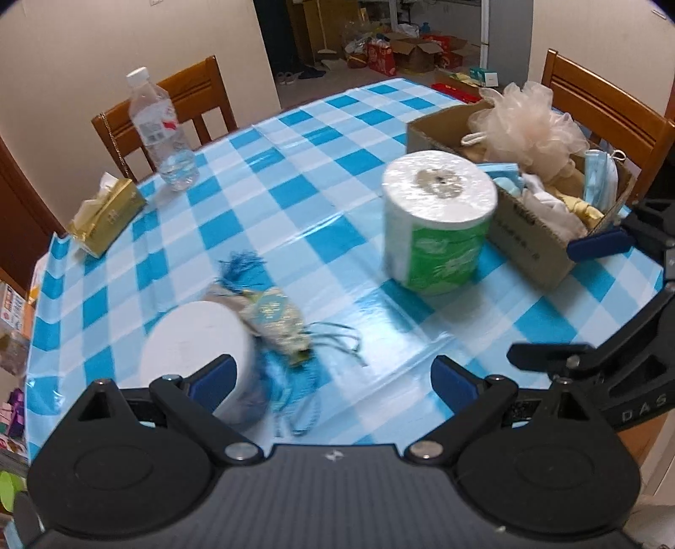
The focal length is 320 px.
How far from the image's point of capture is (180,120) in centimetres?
73.4

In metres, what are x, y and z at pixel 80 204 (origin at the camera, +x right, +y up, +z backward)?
(-1.723, 0.542, -1.574)

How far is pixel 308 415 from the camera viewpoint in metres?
0.247

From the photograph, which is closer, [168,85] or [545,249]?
[545,249]

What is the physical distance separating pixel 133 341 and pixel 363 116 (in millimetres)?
529

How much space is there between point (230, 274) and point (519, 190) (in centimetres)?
33.9

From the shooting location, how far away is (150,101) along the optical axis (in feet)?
1.114

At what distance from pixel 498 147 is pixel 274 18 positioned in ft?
12.933

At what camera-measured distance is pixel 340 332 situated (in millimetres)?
288

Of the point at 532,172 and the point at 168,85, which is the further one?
the point at 168,85

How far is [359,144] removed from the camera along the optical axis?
472 mm

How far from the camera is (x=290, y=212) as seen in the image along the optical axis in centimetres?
39.4

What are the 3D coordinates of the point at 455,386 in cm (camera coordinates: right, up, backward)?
(4.7, -4.0, -11.1)

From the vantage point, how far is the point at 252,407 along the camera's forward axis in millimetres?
239

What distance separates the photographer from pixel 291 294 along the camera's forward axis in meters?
0.321

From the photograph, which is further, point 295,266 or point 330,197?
point 330,197

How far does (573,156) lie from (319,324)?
0.460 metres

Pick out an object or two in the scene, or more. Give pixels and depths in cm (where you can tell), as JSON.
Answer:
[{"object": "water bottle", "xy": [162, 131]}, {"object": "toilet paper roll", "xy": [436, 220], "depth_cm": 21.9}, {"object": "cardboard box", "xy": [527, 240], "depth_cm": 26.6}, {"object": "white-lidded jar", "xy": [198, 354], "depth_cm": 21.4}, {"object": "gold tissue pack", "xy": [107, 215], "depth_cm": 40.4}]
